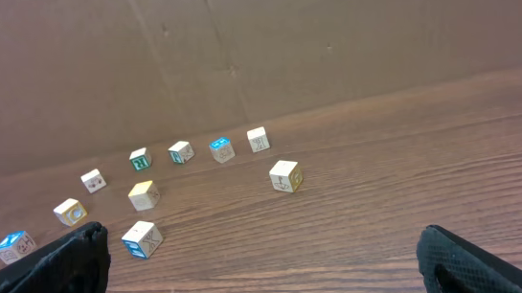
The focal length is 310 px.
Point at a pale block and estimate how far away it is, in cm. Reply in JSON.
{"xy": [142, 240], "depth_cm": 37.0}
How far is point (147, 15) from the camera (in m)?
0.58
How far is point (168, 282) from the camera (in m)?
0.33
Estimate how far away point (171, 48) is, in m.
0.61
